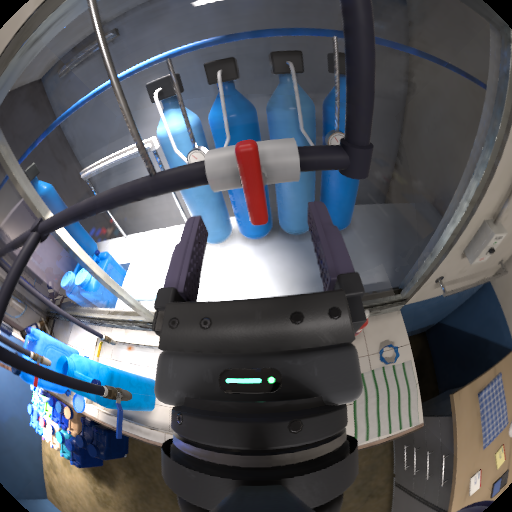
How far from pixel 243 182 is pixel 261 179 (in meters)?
0.013

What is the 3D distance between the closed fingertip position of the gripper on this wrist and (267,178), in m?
0.061

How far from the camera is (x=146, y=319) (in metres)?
0.821

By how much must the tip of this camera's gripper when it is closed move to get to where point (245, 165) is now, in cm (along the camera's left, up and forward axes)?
(0.7, 3.7, 0.3)

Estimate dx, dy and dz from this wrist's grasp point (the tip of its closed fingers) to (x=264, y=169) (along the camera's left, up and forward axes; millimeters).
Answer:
(-8, 47, 31)

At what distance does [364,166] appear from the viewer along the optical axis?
0.523 ft

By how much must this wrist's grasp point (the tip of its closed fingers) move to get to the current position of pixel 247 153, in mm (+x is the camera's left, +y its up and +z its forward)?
(5, 43, -4)

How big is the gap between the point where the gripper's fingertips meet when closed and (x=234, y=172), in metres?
0.061

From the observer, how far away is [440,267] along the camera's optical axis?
0.519 metres

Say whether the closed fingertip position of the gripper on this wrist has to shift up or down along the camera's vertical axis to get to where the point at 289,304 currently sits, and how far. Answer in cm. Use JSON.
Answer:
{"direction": "down", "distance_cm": 4.1}

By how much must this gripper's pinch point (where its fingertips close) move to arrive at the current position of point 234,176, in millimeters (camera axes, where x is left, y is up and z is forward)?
(18, 44, 38)

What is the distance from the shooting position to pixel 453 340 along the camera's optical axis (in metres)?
0.965

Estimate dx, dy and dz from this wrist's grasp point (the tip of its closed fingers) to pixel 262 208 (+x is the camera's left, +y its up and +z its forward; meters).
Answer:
(-0.006, 0.014, 0.034)

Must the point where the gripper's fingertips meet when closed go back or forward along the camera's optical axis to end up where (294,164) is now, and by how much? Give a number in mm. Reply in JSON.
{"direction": "forward", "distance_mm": 31}

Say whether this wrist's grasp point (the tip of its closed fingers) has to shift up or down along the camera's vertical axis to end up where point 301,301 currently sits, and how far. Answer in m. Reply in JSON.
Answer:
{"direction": "down", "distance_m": 0.040}

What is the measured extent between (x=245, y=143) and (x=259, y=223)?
7.0cm

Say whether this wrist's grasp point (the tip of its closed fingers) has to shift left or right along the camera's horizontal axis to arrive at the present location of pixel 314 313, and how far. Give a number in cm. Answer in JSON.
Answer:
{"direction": "right", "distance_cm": 2.0}

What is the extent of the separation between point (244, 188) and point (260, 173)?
0.67 inches

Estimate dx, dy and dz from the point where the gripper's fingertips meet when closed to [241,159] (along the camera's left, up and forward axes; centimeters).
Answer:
(0.9, 4.0, 0.0)

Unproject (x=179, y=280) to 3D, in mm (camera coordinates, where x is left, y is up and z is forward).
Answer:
(37, -12, 95)
